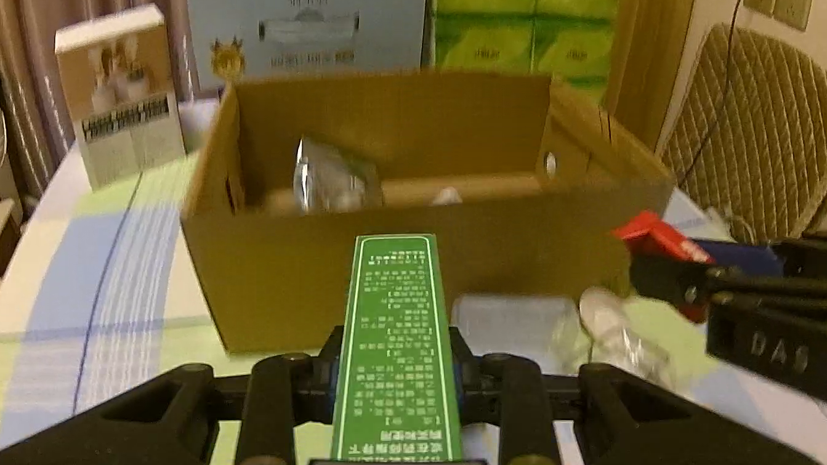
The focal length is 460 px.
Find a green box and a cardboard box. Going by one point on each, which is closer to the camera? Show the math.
Green box: pixel (395, 403), depth ≈ 10.0 cm
Cardboard box: pixel (514, 141), depth ≈ 49.3 cm
Compare the depths: 10.0 < 49.3
Answer: green box
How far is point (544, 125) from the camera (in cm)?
48.4
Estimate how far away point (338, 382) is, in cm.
10.5
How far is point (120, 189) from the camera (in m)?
0.477
